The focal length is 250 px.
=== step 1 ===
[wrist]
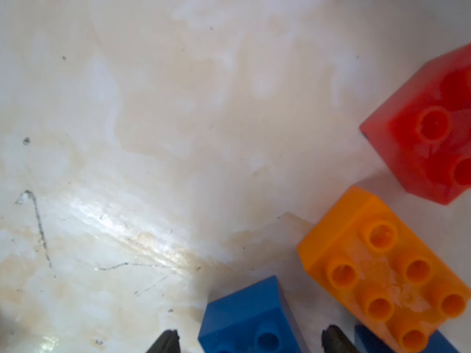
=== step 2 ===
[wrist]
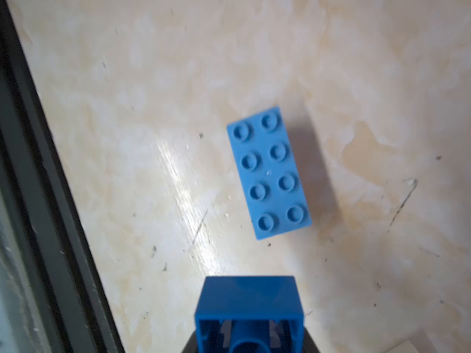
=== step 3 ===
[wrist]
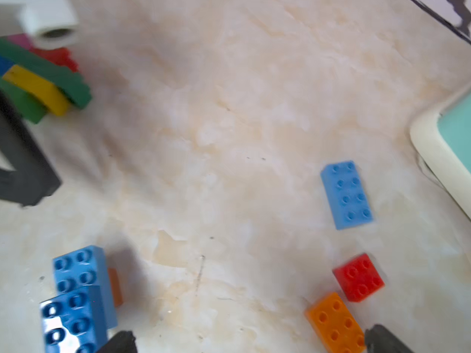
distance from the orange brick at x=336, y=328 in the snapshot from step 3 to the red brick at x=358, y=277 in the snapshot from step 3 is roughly 49 millimeters
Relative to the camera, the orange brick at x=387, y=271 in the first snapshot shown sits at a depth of 82 millimeters.
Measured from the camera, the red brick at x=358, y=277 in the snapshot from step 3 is 240 millimeters away.
